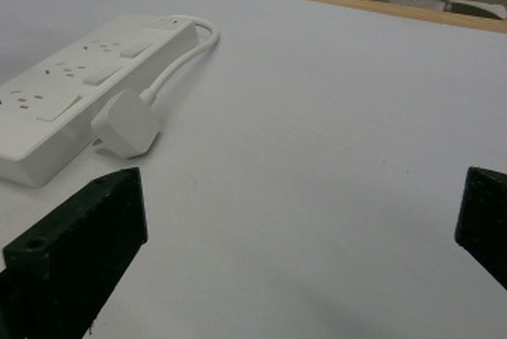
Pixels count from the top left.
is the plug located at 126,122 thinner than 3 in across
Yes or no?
yes
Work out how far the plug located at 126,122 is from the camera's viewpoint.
The plug located at 126,122 sits about 0.205 m away.
